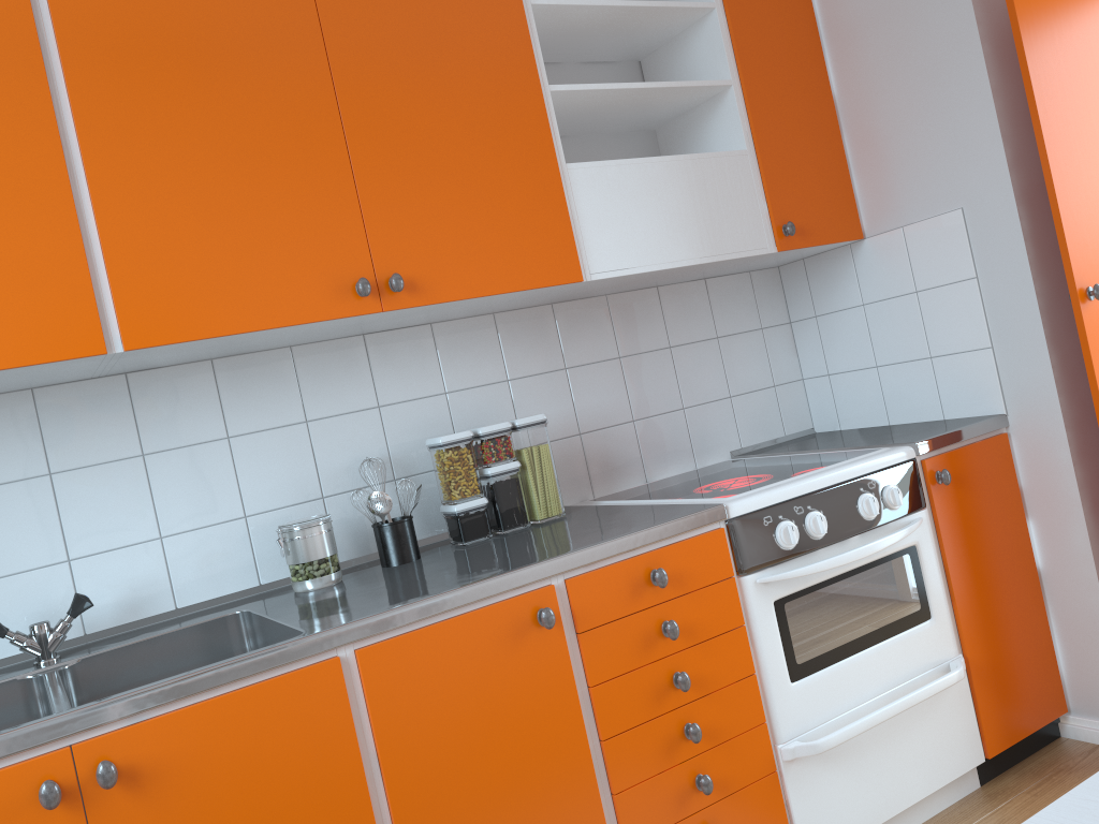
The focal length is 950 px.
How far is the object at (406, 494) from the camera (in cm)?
214.6
